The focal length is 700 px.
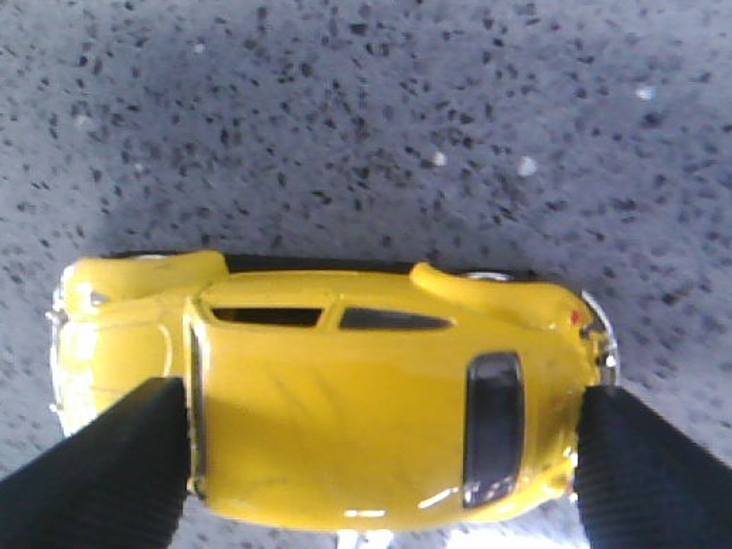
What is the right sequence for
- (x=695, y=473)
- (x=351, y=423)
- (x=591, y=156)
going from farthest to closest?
(x=591, y=156) → (x=351, y=423) → (x=695, y=473)

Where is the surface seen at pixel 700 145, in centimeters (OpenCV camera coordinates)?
(6.6, -2.6, 13.7)

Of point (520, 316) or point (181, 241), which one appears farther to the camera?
point (181, 241)

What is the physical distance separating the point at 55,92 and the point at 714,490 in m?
0.148

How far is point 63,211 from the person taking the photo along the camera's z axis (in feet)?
0.528

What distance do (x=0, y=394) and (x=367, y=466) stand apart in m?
0.108

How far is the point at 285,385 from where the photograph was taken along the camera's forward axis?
10.8 centimetres

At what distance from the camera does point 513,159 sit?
0.143 m

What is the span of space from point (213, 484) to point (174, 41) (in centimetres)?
9.3

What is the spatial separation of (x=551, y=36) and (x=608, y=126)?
0.021 metres

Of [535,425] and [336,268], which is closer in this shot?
[535,425]

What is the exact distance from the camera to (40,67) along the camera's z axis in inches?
6.16

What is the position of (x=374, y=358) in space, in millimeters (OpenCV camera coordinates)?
(1, 13, 108)

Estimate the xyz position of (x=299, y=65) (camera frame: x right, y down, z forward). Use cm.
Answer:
(-1.4, -4.4, 14.7)

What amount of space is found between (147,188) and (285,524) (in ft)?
0.269

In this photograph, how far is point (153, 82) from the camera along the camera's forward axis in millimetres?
153

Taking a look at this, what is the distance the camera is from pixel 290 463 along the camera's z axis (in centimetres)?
10.8

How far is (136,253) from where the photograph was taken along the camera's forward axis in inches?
5.94

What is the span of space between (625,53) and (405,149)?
0.154 ft

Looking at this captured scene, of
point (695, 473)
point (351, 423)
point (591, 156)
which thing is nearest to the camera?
point (695, 473)

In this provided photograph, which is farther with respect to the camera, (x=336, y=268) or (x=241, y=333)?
(x=336, y=268)

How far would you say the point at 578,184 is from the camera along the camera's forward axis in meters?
0.142

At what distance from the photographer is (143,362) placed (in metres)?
0.116
